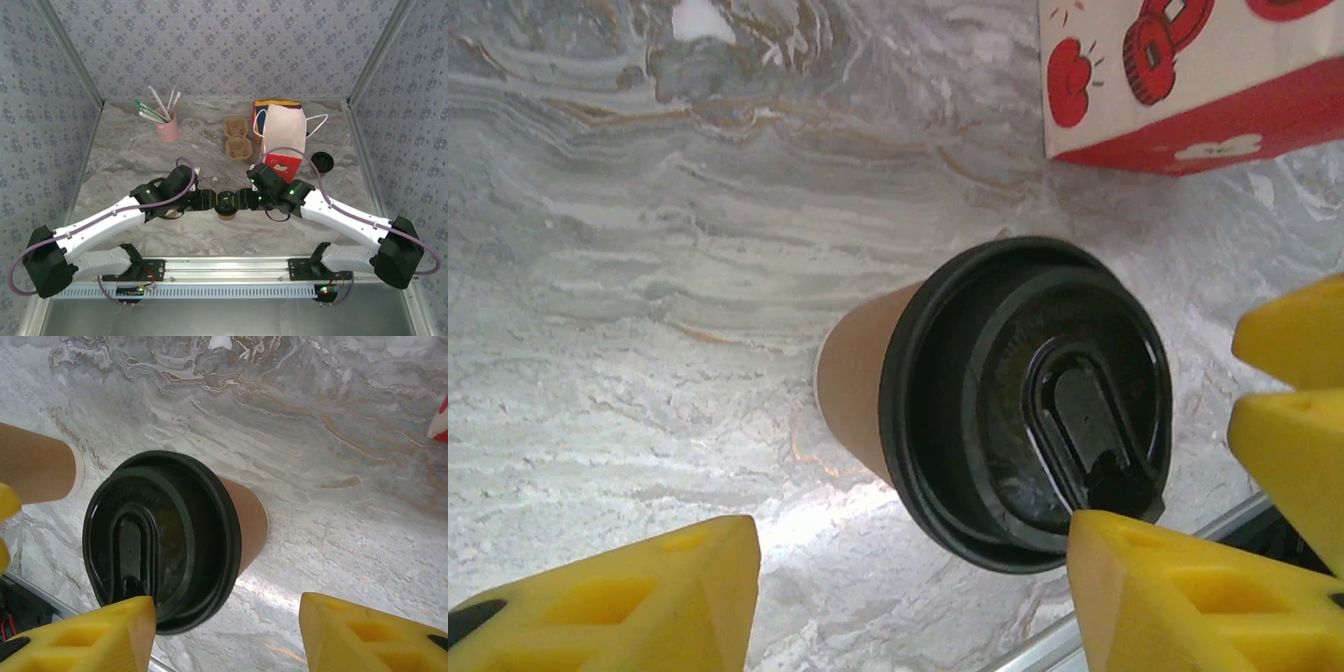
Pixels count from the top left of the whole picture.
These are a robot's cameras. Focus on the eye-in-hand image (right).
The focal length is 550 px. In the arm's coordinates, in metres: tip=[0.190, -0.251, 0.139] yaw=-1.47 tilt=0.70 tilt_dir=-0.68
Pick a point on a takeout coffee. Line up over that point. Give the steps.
Takeout coffee: pixel (1022, 399)
Spot straight below the gripper: (737, 441)
Error right in the image ≈ 0.041 m
Error up in the image ≈ 0.022 m
Image right, in the arm's axes = (cos(yaw), sin(yaw)) = (cos(-1.47), sin(-1.47)) = (0.101, -0.995)
Image up, in the arm's axes = (-sin(yaw), cos(yaw)) = (0.995, 0.101)
Move = error right * image right + error up * image up = 0.041 * (0.101, -0.995) + 0.022 * (0.995, 0.101) = (0.026, -0.039) m
Target = tip + move = (0.190, -0.251) + (0.026, -0.039) = (0.216, -0.290) m
Length of the move = sqrt(0.026^2 + (-0.039)^2) = 0.047 m
Lined up before the move (within 0.02 m)? 0.047 >= 0.02, so no
